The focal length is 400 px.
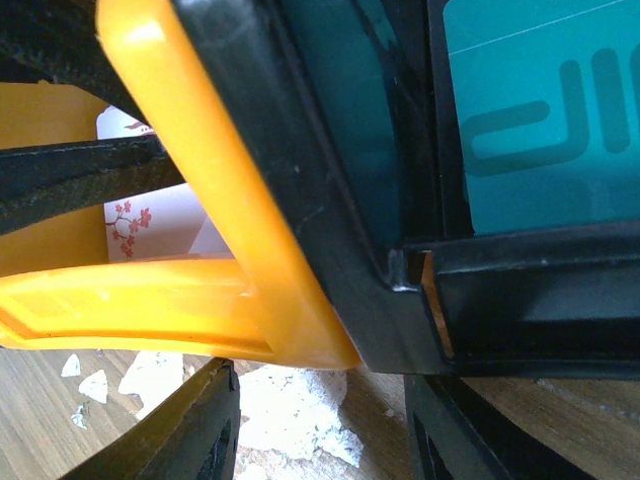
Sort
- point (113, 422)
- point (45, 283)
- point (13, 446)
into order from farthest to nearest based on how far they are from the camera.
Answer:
1. point (13, 446)
2. point (113, 422)
3. point (45, 283)

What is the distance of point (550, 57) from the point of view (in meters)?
0.08

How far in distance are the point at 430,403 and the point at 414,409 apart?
15mm

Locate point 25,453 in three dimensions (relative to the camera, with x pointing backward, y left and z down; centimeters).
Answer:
(-16.8, 12.6, 9.1)

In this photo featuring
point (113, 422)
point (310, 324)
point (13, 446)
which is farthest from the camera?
point (13, 446)

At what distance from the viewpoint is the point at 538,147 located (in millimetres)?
79

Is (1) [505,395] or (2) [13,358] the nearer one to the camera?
(1) [505,395]

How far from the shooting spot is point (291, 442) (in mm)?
111

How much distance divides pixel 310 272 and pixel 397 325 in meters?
0.02

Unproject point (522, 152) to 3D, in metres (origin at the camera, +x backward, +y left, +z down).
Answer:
(-0.080, -0.041, -0.018)

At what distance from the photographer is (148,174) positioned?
82 millimetres

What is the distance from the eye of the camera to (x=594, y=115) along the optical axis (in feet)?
0.24

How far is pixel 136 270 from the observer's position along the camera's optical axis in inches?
3.37

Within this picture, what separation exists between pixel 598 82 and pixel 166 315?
101 millimetres

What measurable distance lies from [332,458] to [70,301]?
80 mm

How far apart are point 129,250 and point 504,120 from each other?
0.399 feet

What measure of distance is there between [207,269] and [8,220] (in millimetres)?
34

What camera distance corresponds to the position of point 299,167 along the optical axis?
0.05m

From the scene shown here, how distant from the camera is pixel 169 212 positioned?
0.13 metres

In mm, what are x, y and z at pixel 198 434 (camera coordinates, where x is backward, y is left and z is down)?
(-70, 22, 35)

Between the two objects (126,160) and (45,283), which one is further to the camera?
(45,283)

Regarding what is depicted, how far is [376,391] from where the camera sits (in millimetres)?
102

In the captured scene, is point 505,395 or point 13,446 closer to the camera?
point 505,395
